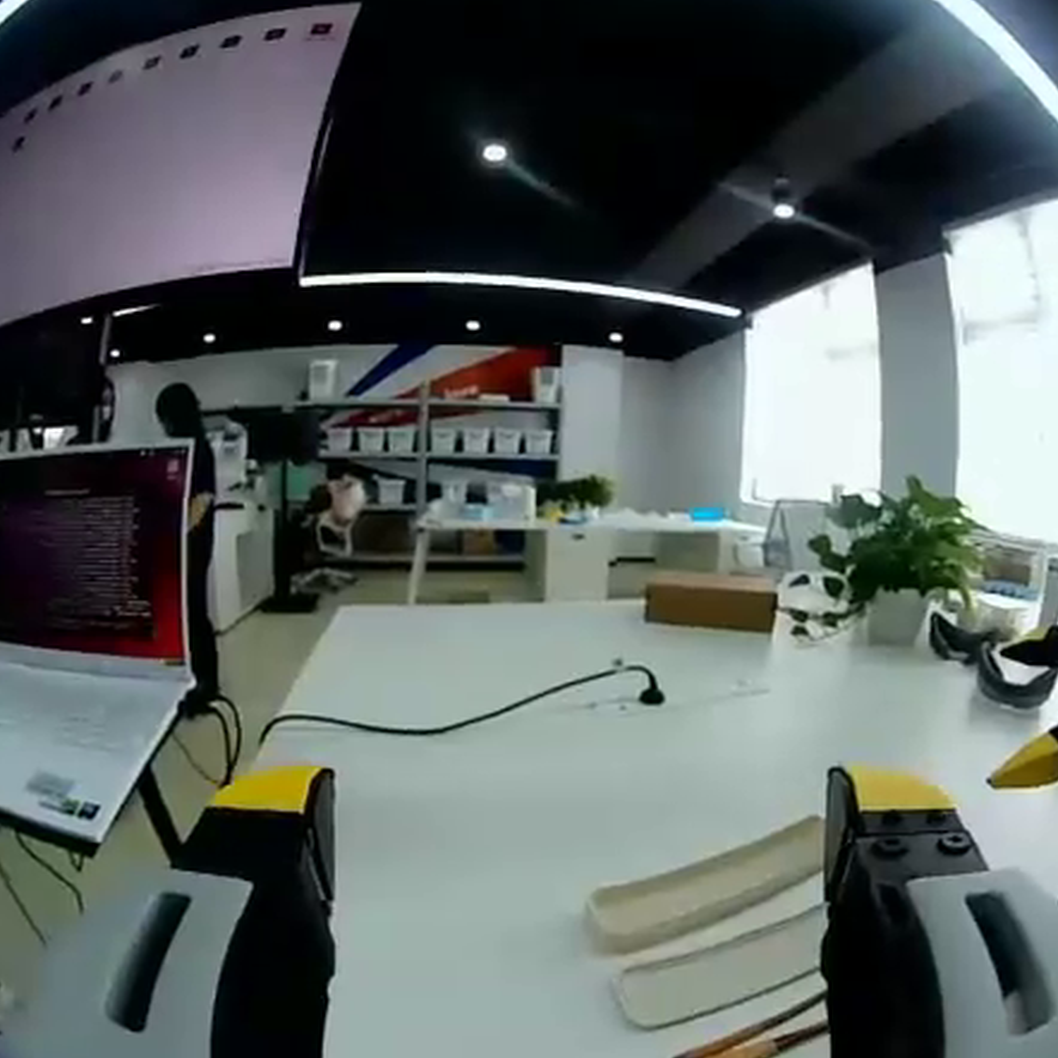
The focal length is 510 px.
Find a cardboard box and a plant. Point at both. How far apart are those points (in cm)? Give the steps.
Cardboard box: at (678, 597), depth ≈ 113.5 cm
Plant: at (908, 542), depth ≈ 97.7 cm
Gap in the image plane ≈ 52.0 cm
Depth gap = 113.5 − 97.7 = 15.8 cm
Total distance = √(gap in the image plane² + depth gap²) = √(52.0² + 15.8²) = 54.3 cm
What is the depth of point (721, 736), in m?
0.628
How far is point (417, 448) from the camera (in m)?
5.643
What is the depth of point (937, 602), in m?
1.000
